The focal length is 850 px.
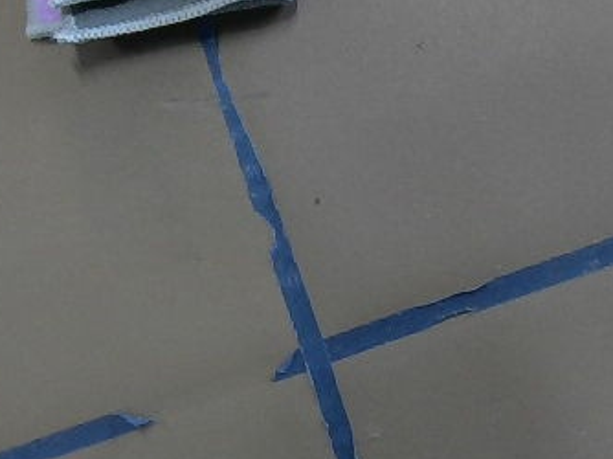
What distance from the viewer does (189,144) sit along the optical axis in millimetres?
357

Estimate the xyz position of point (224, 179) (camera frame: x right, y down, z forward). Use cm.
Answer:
(-3.4, -2.1, 35.2)

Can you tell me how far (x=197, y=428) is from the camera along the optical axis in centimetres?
35.1

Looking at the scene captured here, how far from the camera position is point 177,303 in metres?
0.35

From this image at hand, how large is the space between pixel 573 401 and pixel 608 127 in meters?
0.10

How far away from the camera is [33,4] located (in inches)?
14.64

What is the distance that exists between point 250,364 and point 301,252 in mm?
50

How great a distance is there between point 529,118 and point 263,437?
16.4 centimetres

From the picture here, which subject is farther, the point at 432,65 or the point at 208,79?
the point at 208,79

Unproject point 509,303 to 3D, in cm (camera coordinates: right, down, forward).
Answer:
(7.8, 2.8, 32.2)

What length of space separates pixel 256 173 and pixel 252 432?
0.10 meters

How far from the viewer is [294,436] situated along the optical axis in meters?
0.34

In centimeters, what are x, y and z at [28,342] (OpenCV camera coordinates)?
(-11.8, 4.8, 37.1)

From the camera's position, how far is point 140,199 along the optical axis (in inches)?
14.22

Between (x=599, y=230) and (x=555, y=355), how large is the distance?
1.97 inches

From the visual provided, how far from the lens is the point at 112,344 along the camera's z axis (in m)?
0.36

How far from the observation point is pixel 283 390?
1.123 feet

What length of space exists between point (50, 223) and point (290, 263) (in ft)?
0.35

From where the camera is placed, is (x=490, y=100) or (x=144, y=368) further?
(x=144, y=368)

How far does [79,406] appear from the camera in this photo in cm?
36.4

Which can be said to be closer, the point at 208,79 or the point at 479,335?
the point at 479,335
